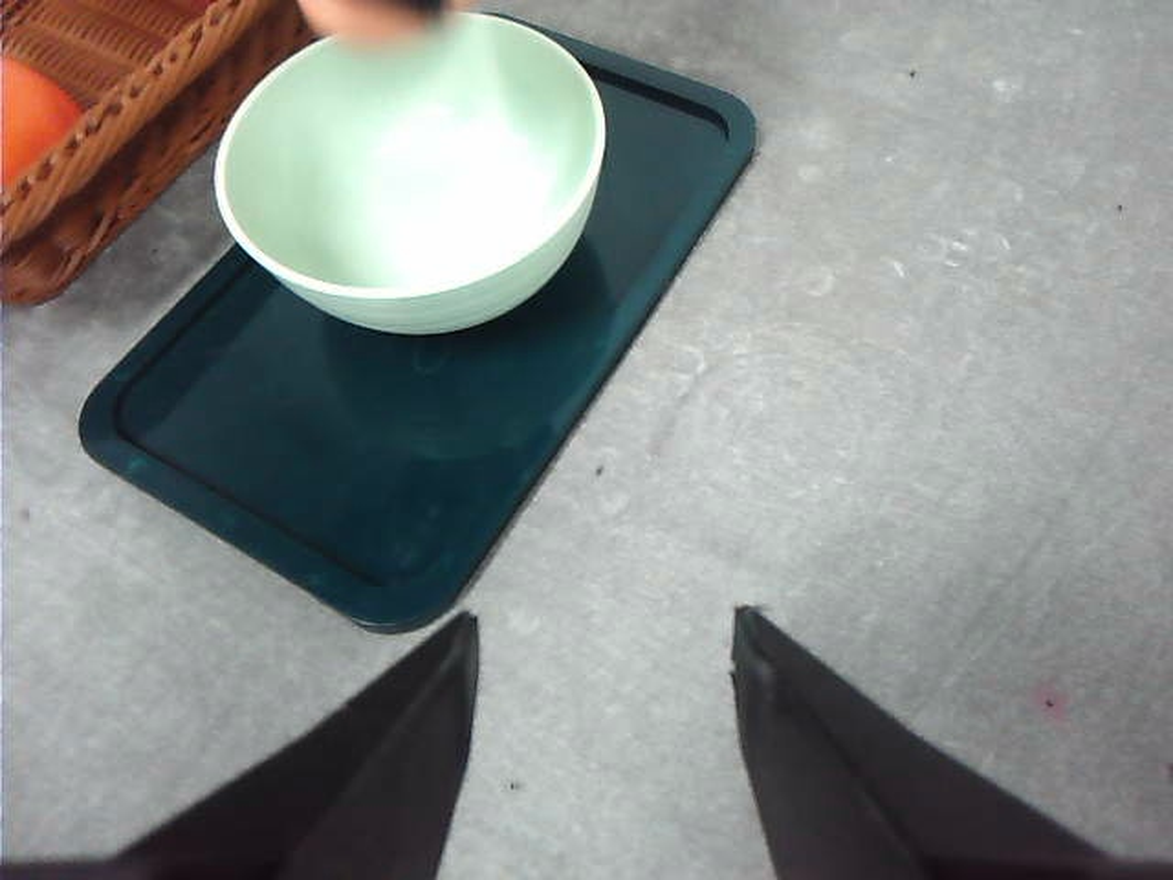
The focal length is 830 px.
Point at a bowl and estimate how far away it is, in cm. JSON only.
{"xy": [413, 175], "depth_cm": 33.6}
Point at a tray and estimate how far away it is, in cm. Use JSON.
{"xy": [424, 461], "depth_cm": 29.7}
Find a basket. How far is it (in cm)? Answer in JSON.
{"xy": [110, 129], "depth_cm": 30.2}
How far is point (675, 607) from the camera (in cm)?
27.2
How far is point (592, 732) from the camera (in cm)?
25.6
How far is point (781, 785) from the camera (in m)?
0.10
